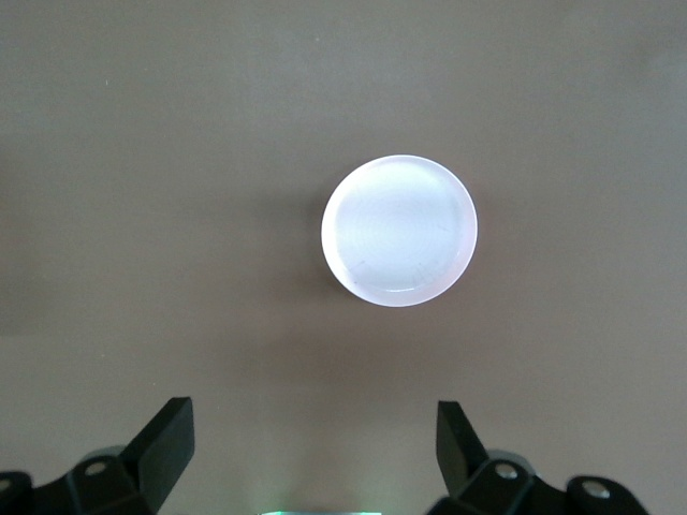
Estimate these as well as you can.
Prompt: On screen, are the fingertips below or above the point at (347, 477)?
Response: above

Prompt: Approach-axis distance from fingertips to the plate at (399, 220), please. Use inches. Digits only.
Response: 13.7

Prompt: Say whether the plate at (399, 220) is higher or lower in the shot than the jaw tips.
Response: higher

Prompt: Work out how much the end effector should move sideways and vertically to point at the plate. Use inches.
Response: 3.1 right, 2.6 up

